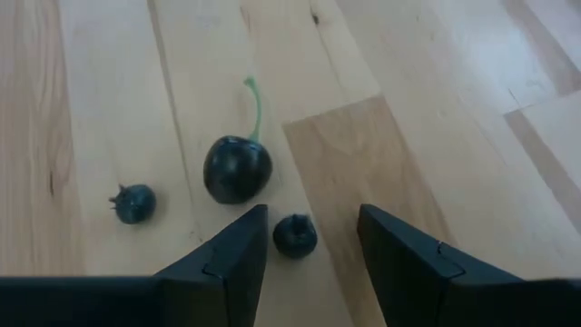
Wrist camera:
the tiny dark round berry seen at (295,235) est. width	1.5 cm
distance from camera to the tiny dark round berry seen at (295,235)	10.2 cm
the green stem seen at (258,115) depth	12.6 cm
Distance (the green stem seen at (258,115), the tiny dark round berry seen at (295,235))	5.4 cm
